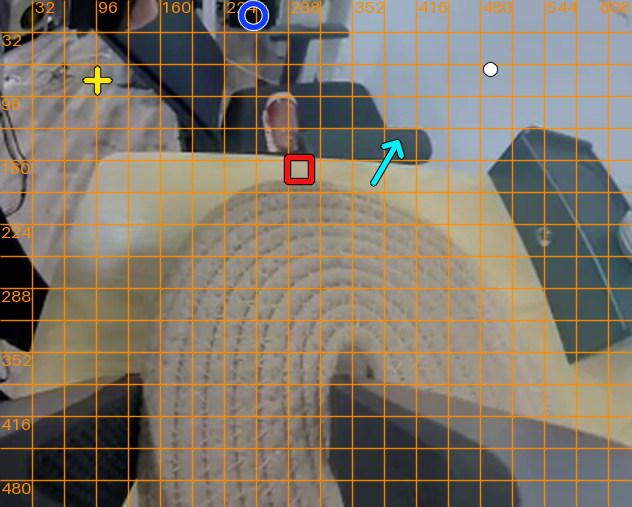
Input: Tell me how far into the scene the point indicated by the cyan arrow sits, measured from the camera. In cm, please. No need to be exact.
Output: 55cm
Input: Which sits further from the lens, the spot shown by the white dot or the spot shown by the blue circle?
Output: The spot shown by the blue circle
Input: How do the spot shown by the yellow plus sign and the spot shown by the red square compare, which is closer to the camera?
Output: The spot shown by the red square
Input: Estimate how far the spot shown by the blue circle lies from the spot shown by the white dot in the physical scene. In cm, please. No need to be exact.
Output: 235cm
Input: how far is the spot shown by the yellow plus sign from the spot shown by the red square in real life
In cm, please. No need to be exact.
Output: 183cm
